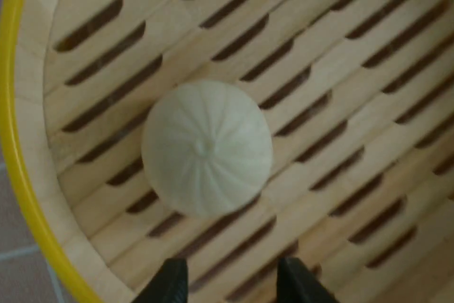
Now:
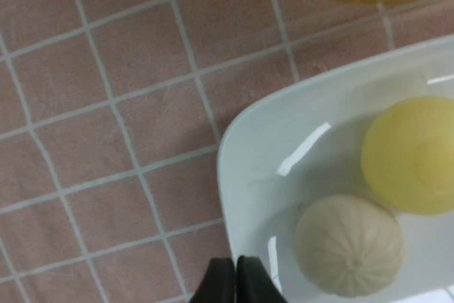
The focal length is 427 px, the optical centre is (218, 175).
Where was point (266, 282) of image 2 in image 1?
on the gripper
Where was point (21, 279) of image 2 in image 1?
out of view
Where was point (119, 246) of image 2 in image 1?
out of view
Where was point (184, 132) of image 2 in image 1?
out of view
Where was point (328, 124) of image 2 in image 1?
out of view
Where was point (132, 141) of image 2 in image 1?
out of view
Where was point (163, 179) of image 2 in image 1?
out of view
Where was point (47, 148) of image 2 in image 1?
out of view
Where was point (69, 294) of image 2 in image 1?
out of view
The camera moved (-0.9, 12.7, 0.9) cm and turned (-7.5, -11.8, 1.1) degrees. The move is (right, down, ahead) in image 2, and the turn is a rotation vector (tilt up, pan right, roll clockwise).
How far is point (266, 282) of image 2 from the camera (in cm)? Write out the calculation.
Match in image 1: it moves with the camera, so can't triangulate
Depth ≈ 9.8 cm
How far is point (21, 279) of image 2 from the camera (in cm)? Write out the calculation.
Match in image 1: out of view, so can't triangulate
Depth ≈ 25.8 cm
